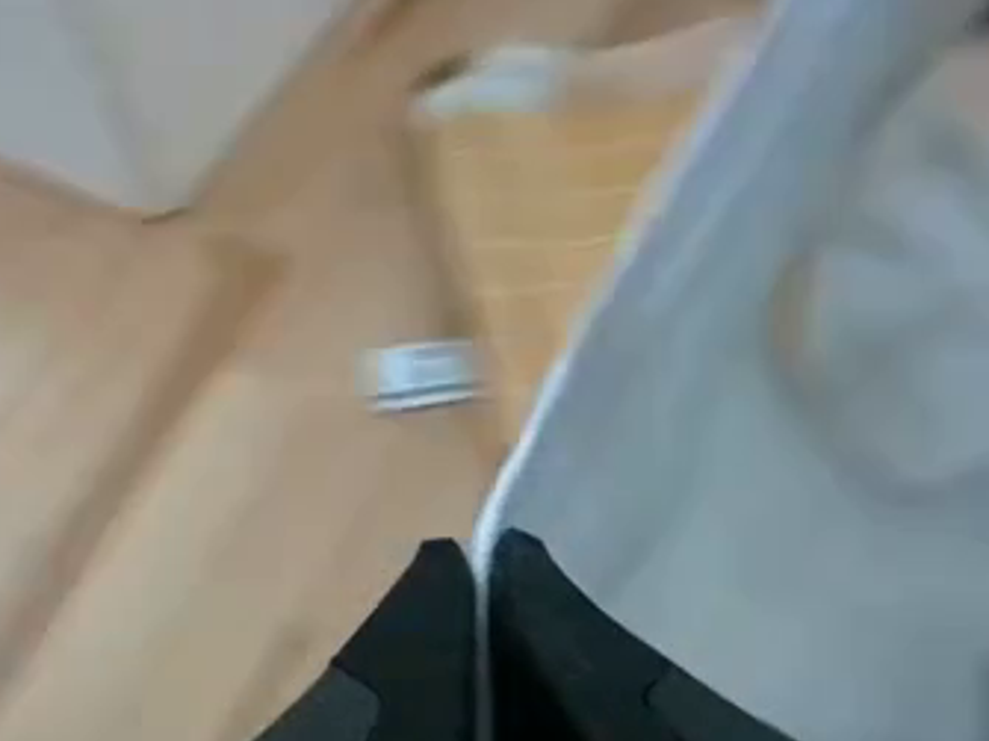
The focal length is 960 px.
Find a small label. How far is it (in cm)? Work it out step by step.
Position in the image: (423, 370)
Endpoints: (358, 382), (479, 369)
Apparent span = sqrt((479 - 358)^2 + (382 - 369)^2) = 122 px
True span: about 6.1 cm
Distance = focal length * true span / apparent span = 960 * 6.1 / 122 = 48.0 cm
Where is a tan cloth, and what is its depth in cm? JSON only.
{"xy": [571, 187], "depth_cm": 50.5}
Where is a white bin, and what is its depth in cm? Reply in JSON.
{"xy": [113, 25], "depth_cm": 41.3}
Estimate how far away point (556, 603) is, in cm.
8.7
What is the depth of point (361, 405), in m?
0.47
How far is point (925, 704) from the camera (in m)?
0.38
